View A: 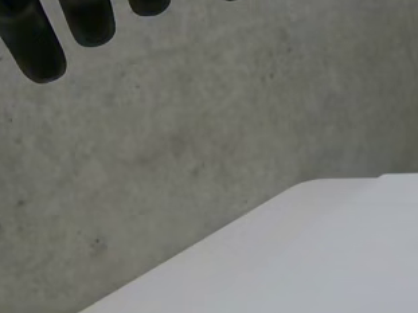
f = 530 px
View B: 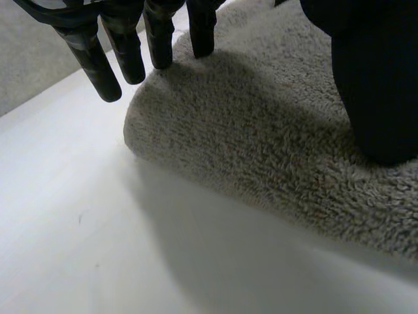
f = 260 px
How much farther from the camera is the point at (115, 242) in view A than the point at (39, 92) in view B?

196 mm

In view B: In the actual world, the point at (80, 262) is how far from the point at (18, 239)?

72 mm

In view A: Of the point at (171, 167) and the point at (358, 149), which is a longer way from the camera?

the point at (358, 149)

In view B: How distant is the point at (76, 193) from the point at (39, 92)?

492 mm

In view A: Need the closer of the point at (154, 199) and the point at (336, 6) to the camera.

the point at (154, 199)

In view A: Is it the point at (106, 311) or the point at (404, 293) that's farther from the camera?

the point at (106, 311)

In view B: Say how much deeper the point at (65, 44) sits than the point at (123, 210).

394 mm

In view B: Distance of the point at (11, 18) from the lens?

501 mm

